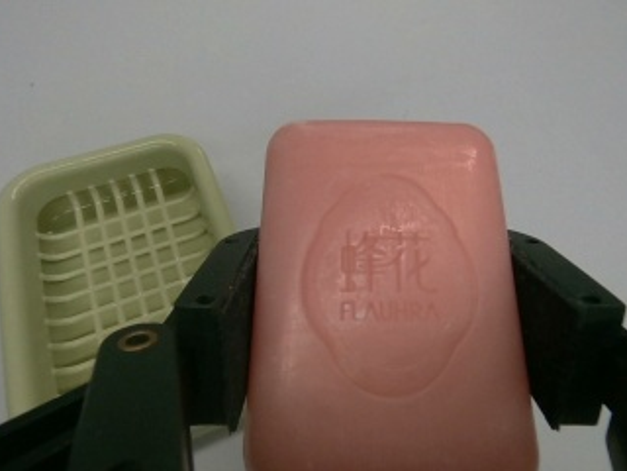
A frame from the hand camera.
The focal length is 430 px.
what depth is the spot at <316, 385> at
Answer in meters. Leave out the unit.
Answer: 0.065
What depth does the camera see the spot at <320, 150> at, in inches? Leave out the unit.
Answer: 3.1
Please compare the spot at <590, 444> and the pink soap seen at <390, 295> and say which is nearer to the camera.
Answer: pink soap seen at <390, 295>
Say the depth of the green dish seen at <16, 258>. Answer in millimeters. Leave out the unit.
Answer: 160
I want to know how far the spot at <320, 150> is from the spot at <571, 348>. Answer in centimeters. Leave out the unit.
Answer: 5.3
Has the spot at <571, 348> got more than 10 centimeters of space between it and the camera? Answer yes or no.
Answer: no
